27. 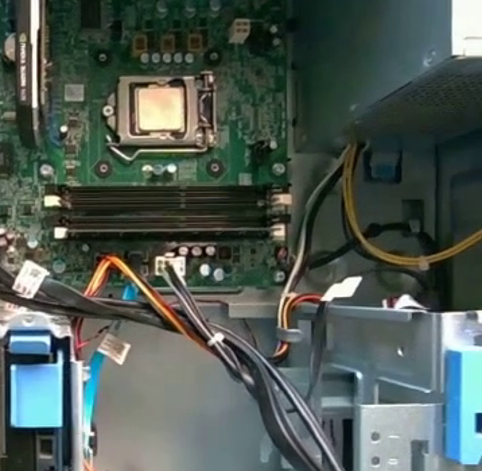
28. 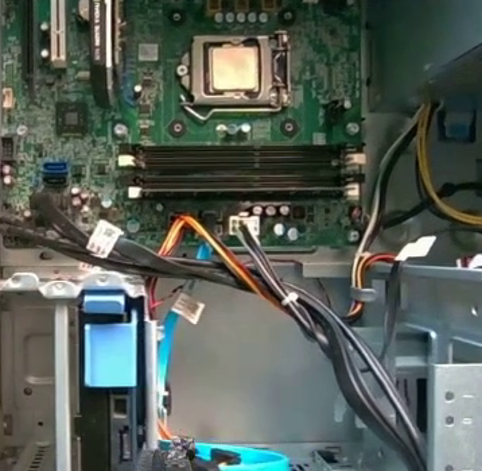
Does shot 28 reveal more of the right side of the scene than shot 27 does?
No.

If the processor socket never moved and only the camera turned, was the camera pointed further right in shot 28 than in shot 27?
No.

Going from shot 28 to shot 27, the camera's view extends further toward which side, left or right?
Right.

